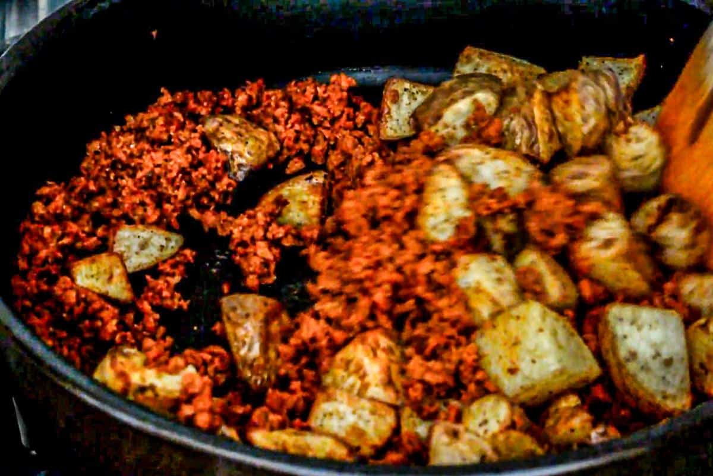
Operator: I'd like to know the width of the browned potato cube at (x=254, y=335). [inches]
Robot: Maybe 0.7 in.
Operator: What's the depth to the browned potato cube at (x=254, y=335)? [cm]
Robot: Around 39.2 cm.
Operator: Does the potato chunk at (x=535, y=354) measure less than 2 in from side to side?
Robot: yes
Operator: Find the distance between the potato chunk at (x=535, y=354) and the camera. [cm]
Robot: The depth is 36.3 cm.
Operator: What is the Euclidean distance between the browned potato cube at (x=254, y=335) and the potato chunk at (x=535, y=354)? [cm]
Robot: Somewhere around 8.8 cm.
